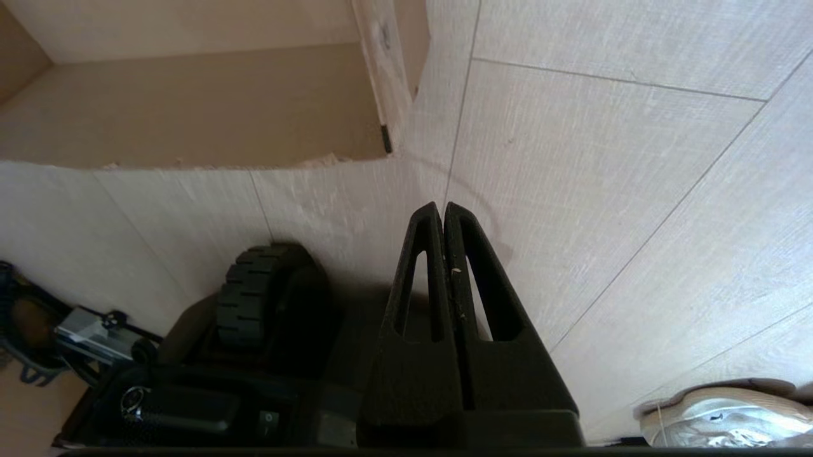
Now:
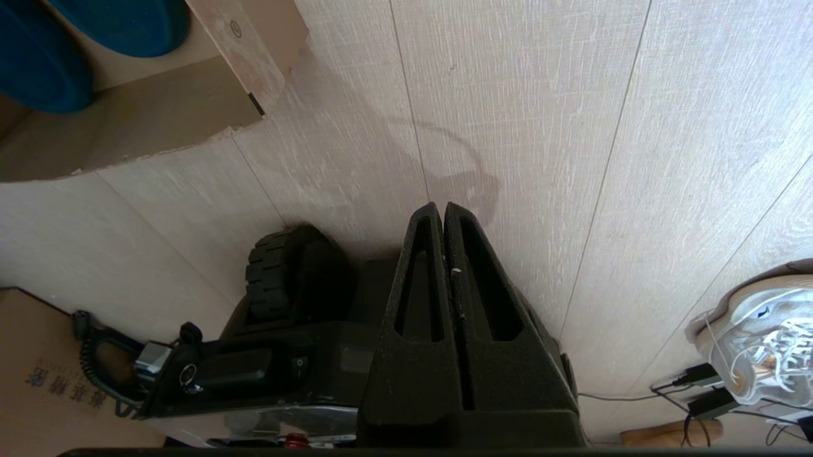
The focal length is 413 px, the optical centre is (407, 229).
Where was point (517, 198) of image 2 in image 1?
[526, 271]
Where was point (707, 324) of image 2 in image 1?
[658, 408]
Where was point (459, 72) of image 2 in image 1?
[515, 147]
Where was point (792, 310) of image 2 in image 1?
[744, 423]
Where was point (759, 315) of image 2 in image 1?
[712, 418]
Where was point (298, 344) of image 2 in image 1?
[270, 395]
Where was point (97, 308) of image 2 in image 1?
[24, 263]
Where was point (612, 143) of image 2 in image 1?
[640, 247]
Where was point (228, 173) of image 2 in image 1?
[223, 175]
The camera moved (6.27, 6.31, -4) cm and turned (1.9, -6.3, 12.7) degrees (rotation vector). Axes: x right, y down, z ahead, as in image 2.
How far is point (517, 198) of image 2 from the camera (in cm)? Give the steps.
Same point in image 1: (526, 271)
Lens distortion: small
Without the rotation = (526, 271) rotated by (-1.9, 6.3, -12.7) degrees = (585, 253)
Shift in x = 585 - 517 = 68 px
Pixels from centre = 585 - 407 = 178 px
Depth = (focal length * move right - pixels from centre * move ahead) / shift = (413 * 6.27 - 178 * (-4)) / 68 = (2589.51 - (-712)) / 68 = 3301.51 / 68 = 48.6 cm
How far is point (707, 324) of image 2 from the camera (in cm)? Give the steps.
Same point in image 1: (658, 408)
Lens distortion: small
Without the rotation = (658, 408) rotated by (-1.9, 6.3, -12.7) degrees = (768, 369)
Shift in x = 768 - 707 = 61 px
Pixels from centre = 768 - 407 = 361 px
Depth = (focal length * move right - pixels from centre * move ahead) / shift = (413 * 6.27 - 361 * (-4)) / 61 = (2589.51 - (-1444)) / 61 = 4033.51 / 61 = 66.1 cm
